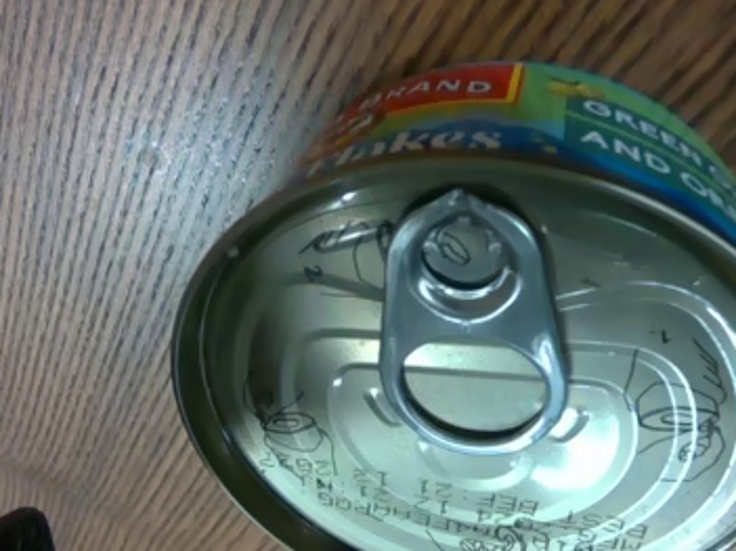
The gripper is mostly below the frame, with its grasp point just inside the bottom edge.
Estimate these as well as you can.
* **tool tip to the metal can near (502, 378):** 3 cm.
